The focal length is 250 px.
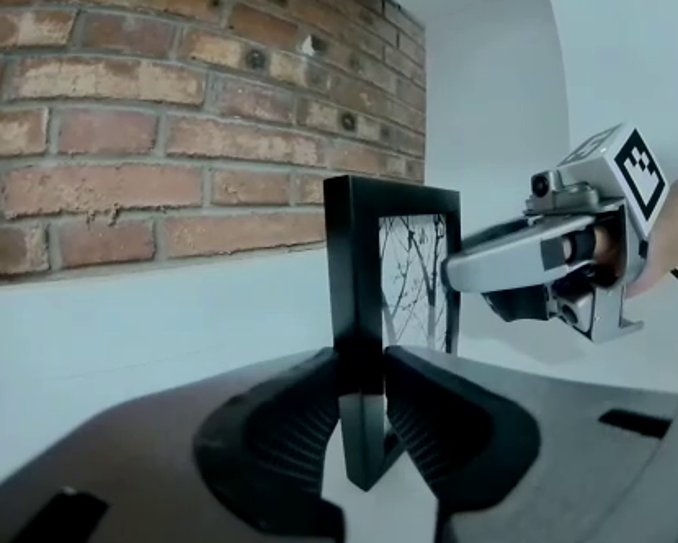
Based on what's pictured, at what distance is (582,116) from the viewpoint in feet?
0.651

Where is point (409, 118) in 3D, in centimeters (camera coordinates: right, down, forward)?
(15.5, -34.1, 47.0)

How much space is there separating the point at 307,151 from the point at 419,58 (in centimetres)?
41.9

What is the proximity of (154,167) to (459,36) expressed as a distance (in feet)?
1.704

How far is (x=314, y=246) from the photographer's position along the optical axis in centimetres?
39.7

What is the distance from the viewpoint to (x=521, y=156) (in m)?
0.281

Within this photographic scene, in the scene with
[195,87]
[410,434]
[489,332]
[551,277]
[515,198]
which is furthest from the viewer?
[489,332]

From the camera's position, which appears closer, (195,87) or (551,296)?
(551,296)

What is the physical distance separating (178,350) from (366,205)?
309 millimetres

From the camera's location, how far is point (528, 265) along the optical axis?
122 mm

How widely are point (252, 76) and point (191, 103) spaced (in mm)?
90

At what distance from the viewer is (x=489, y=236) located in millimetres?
188

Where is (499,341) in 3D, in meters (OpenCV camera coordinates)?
(0.286, 0.136, 0.398)

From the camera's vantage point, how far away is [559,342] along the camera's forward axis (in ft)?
1.028

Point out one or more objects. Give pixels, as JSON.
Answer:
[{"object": "red brick wall", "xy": [129, 123]}]

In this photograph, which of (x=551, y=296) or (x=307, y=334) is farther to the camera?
(x=307, y=334)

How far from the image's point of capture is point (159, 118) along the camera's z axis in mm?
214

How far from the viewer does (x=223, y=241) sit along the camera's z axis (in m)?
0.304
